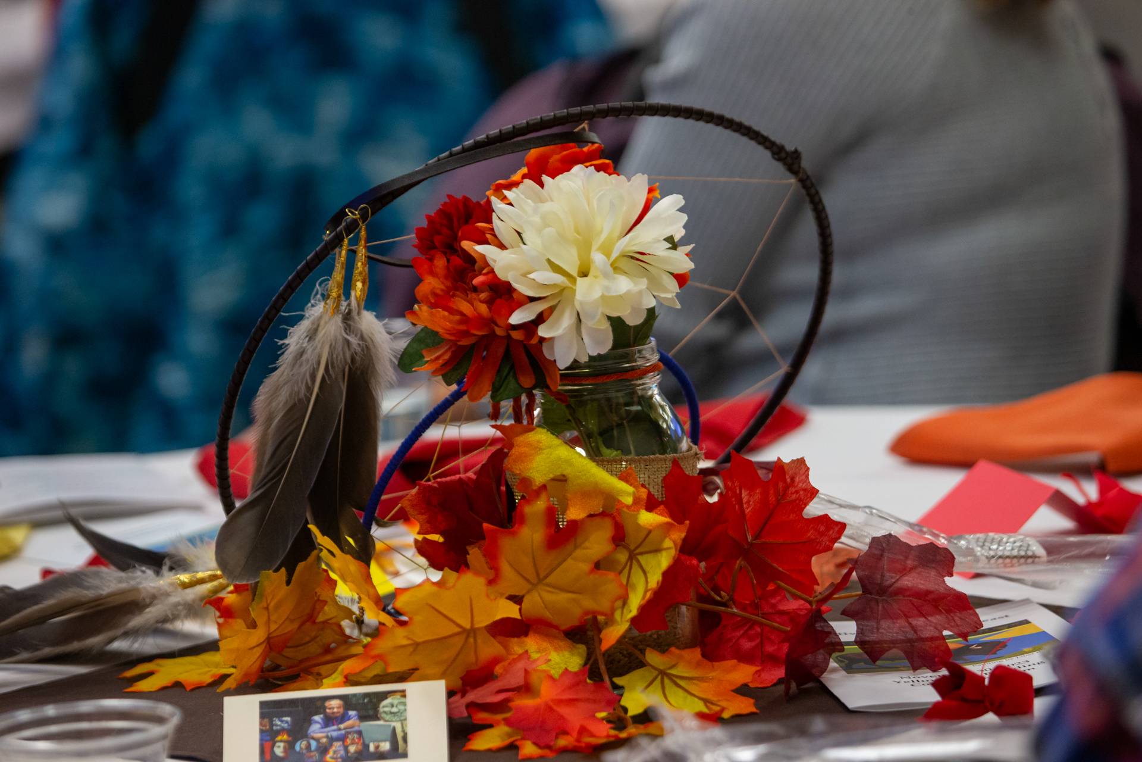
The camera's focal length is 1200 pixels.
(1) Please report the distance between the lens and the clear plastic bag at pixel (x=981, y=544).
Solution: 26.9 inches
(2) Depth to the gray fluffy feather at pixel (x=313, y=444), please.
Solution: 23.9 inches
(3) In this picture, how far from the camera is the glass mason jar at pixel (x=614, y=407)?
Solution: 23.6 inches
(4) Is the dark feather at pixel (x=348, y=465) nearer than 20 inches to the camera or not? Yes or no?
Solution: no
(5) Estimate depth: the leather-wrapped hoop at pixel (x=502, y=147).
Solution: 22.9 inches
